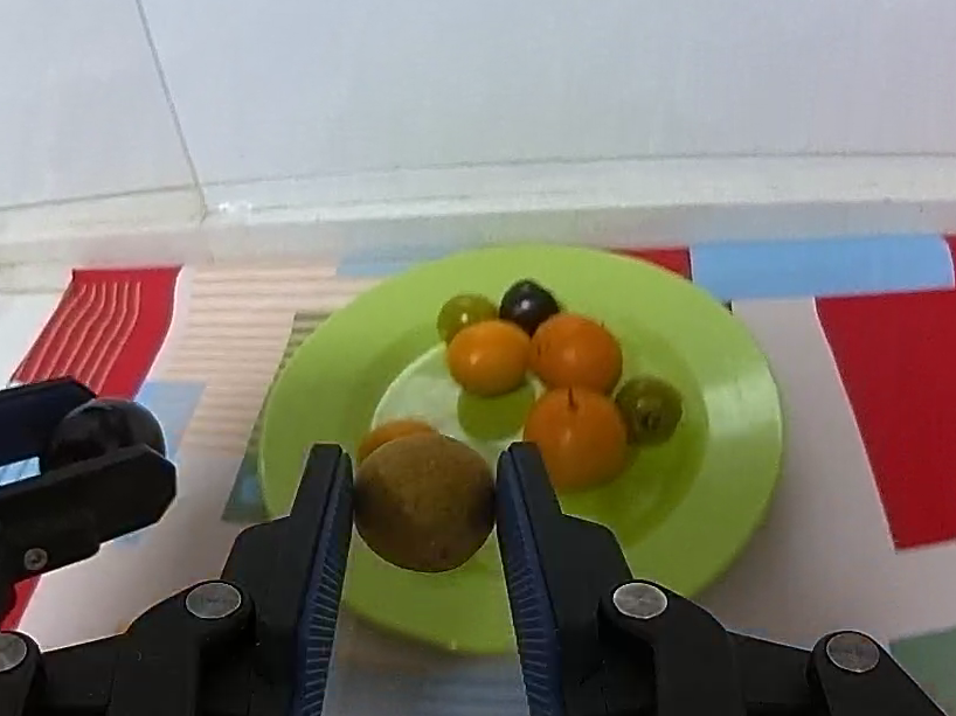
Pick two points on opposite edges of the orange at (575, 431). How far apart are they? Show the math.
Actual span ~ 4.1 cm
Opposite edges: (551, 390), (606, 481)
Apparent span = sqrt((606 - 551)**2 + (481 - 390)**2) = 106 px
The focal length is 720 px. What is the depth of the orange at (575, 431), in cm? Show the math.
Depth = focal length * actual span / apparent span = 720 * 4.1 / 106 = 27.8 cm
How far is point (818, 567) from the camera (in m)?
0.224
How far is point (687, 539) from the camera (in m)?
0.234
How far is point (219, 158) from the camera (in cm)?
39.5
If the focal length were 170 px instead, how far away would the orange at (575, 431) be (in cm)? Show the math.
Depth = focal length * actual span / apparent span = 170 * 4.1 / 106 = 6.6 cm
